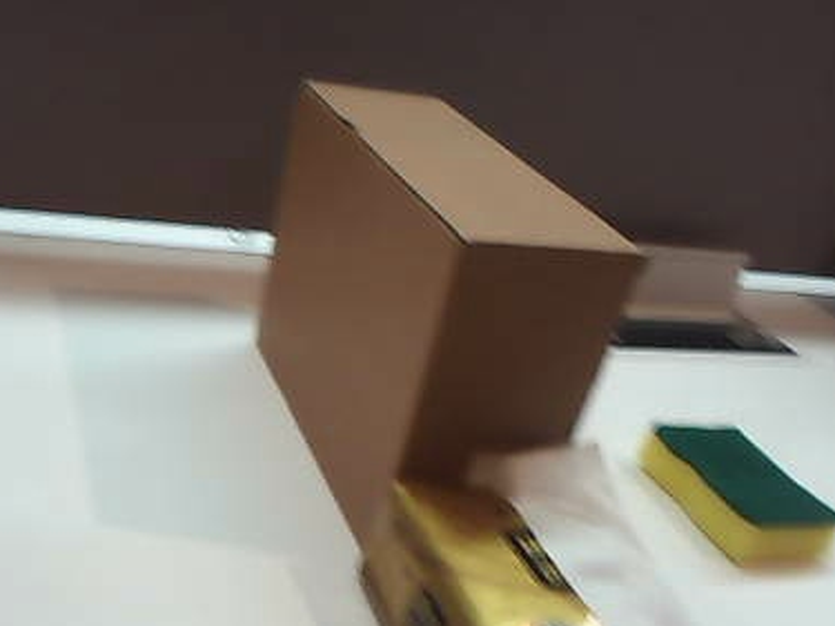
Question: Which side of the image centre is crowded by the sponge, right or left? Format: JSON
Answer: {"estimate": "right"}

Question: Which way should the gripper drift, left or right, to bump into the sponge? Format: JSON
Answer: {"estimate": "right"}

